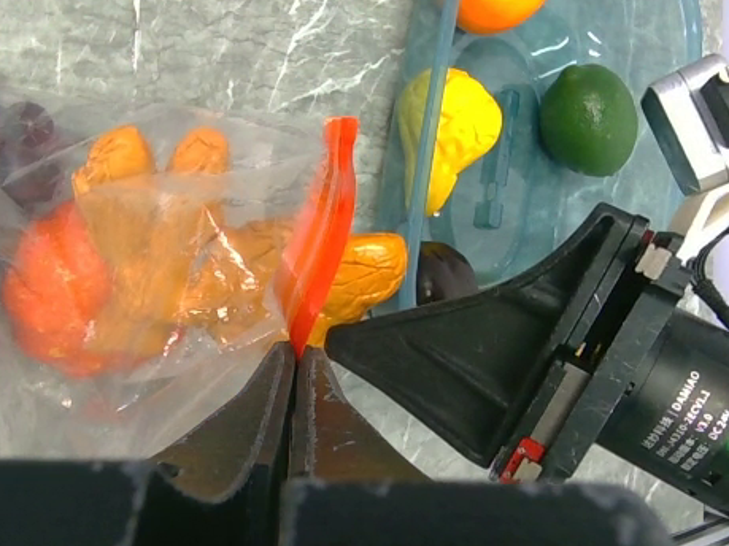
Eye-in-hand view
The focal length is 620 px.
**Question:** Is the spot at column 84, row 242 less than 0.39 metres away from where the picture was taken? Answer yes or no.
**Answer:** Yes

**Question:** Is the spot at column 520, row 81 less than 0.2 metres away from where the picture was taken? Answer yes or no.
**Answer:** No

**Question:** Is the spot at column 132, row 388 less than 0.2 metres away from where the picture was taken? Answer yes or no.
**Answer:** No

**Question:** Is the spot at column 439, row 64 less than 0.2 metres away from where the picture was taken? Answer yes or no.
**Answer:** No

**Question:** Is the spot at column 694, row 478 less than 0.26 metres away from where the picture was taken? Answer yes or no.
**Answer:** Yes

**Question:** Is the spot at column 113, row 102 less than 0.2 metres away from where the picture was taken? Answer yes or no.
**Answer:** No

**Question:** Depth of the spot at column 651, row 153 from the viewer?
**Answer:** 0.590 metres

